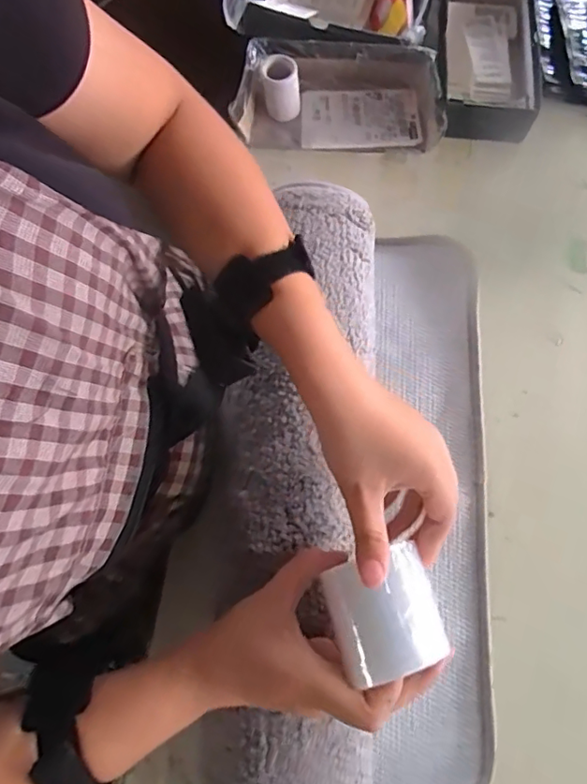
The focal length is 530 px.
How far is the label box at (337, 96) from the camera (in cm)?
60.9
